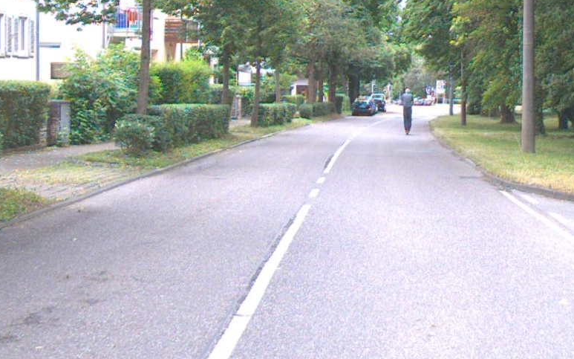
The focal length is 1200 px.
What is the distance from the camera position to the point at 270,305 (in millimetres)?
9025

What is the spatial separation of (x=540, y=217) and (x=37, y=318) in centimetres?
897

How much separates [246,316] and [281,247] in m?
3.99

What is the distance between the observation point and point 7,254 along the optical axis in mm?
12070

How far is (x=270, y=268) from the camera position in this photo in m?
10.9

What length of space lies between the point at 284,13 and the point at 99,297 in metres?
32.3

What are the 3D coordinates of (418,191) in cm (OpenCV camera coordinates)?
(223, 19, 2025)

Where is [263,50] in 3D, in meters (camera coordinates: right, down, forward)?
(-0.98, -5.18, 50.65)

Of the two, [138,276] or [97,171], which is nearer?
[138,276]

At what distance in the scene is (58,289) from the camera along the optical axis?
9.83m

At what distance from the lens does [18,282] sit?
10.3 m

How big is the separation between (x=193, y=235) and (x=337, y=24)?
63988 mm

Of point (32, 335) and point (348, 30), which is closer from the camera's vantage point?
point (32, 335)

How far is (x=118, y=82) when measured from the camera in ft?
124

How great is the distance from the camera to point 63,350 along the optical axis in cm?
747

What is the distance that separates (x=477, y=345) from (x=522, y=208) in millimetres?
9988

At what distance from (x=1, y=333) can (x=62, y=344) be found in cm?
58

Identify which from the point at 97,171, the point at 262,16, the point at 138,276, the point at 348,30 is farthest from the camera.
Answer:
the point at 348,30

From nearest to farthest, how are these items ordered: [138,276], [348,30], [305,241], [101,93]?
[138,276], [305,241], [101,93], [348,30]

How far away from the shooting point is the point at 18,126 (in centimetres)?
2955

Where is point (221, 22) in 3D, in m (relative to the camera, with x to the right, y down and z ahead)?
(-2.16, -4.94, 39.68)

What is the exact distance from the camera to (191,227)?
14.4m

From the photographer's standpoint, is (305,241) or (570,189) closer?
(305,241)
